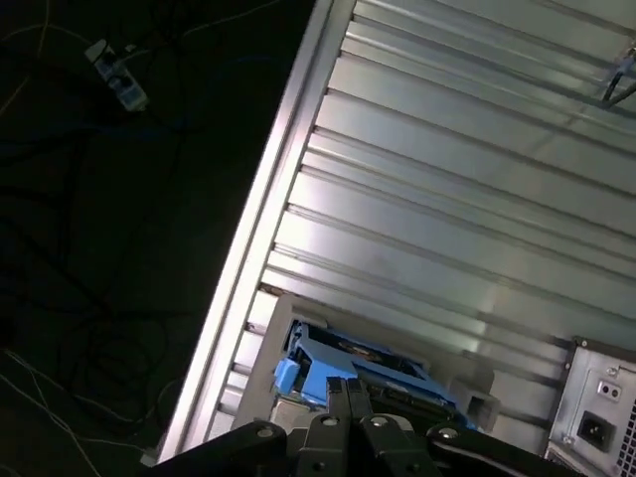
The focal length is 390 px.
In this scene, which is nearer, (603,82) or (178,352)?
(603,82)

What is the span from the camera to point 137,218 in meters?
1.180

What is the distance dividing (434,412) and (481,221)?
218 mm

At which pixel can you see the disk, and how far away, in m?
(364, 370), 0.241 m

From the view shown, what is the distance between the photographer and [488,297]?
378 millimetres

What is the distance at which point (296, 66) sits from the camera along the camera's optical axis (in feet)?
1.237

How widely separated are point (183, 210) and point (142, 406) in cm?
60.8

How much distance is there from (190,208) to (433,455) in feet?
3.849

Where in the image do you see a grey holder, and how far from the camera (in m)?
(267, 349), 0.363 m

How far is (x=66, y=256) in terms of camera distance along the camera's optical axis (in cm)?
116.8

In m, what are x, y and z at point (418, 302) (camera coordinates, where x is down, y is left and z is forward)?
(0.056, -0.096, 0.376)

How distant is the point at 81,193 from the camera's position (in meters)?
1.170

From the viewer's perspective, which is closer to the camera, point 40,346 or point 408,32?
point 408,32

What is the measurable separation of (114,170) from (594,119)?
119.3cm

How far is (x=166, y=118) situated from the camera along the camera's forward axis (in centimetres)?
119.2

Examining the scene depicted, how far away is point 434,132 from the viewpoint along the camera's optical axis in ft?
1.255

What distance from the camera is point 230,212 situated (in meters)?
1.194

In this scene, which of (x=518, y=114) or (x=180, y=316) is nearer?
(x=518, y=114)

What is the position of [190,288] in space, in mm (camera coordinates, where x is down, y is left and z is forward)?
(135, 385, 1184)
